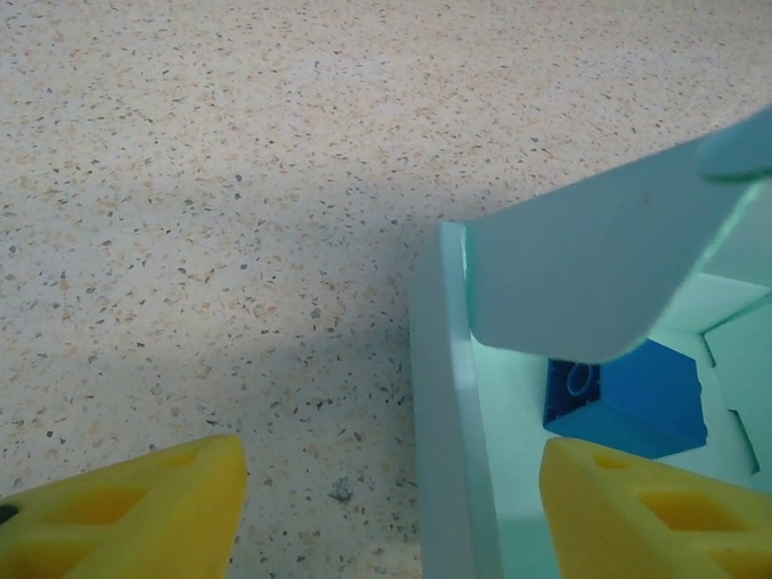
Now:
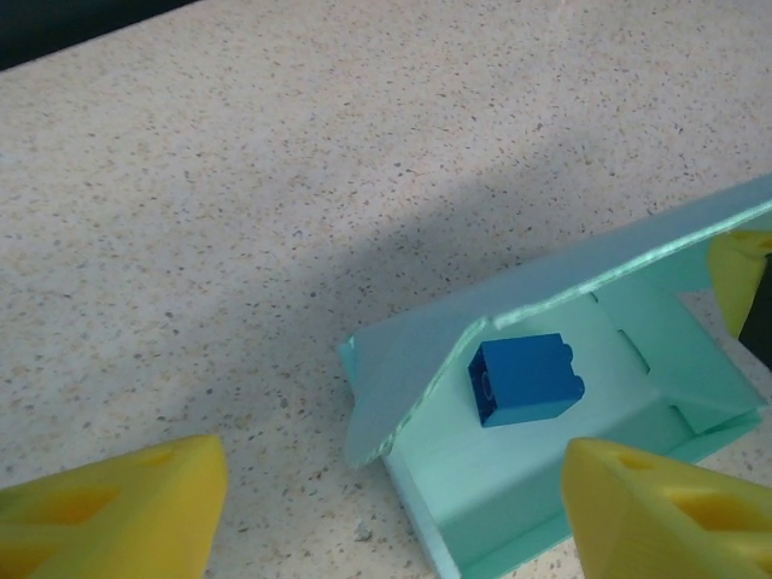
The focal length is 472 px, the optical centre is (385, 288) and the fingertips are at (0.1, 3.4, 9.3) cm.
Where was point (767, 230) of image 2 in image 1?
out of view
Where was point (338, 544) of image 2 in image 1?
[307, 489]
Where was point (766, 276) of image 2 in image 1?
out of view
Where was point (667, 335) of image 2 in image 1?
out of view
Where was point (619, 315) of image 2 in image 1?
[735, 392]
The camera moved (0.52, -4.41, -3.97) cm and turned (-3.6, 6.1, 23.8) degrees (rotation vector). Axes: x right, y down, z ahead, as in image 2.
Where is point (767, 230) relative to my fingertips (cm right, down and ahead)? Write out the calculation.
In image 1: out of view, so can't triangulate
Estimated depth ≈ 17.2 cm
Right of the camera ≈ 14.1 cm
Down from the camera ≈ -2.1 cm
Offset = (right, down, depth) - fingertips = (14.1, -2.1, 17.2) - (0.1, 3.4, 9.3) = (14.0, -5.5, 7.9) cm
Would closing now pinch that exact spot? no
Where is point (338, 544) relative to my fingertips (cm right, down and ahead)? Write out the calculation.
In image 1: (307, 489)
Lens distortion: small
Without the rotation = (307, 489) rotated by (3.6, -6.1, -23.8) degrees = (340, 482)
Parallax in y = 482 - 544 = -62 px
Pixels from centre = 482 - 288 = 194 px
Depth = (focal length · move down - pixels from centre · move ahead) / parallax = (472 · (-4.41) - 194 · (-3.97)) / (-62) = (-2081.52 - (-770.18)) / (-62) = -1311.34 / (-62) = 21.2 cm
Right of the camera ≈ -2.2 cm
Down from the camera ≈ 11.7 cm
Offset = (right, down, depth) - fingertips = (-2.2, 11.7, 21.2) - (0.1, 3.4, 9.3) = (-2.3, 8.3, 11.9) cm
Would closing now pinch that exact spot? no
